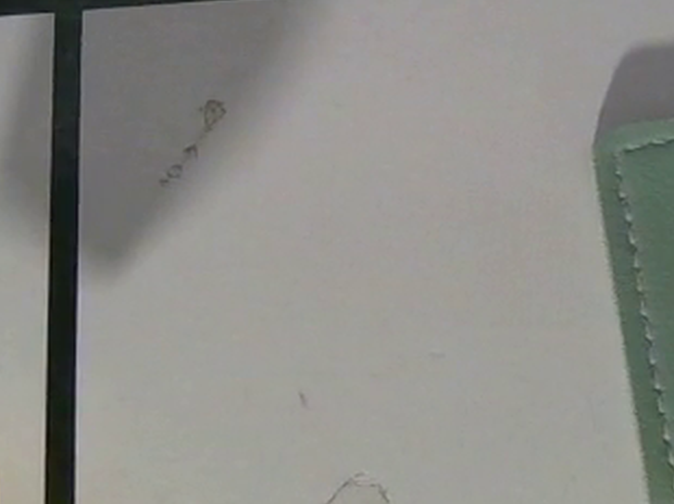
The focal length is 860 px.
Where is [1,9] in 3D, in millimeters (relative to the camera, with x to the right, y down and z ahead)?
(-47, -34, 120)

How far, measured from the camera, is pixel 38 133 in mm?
118

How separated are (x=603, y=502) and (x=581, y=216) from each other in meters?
0.035

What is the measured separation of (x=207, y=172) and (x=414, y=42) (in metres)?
0.033

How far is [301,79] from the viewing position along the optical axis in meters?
0.114

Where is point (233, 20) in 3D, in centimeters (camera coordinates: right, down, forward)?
(-1.4, -3.2, 11.6)

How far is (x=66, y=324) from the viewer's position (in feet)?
0.378

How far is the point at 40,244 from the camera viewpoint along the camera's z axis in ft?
0.383

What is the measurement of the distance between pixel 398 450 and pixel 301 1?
60 millimetres

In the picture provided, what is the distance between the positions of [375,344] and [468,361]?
0.012 metres

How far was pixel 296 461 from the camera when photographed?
110 mm

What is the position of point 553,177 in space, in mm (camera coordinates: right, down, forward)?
(28, -10, 109)

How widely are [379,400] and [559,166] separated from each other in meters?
0.038

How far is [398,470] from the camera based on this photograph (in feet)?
0.357

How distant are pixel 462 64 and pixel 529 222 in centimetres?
2.3

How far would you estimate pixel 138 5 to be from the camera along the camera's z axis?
0.387 feet

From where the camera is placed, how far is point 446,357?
10.9 centimetres

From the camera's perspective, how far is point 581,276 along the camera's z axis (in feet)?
0.354
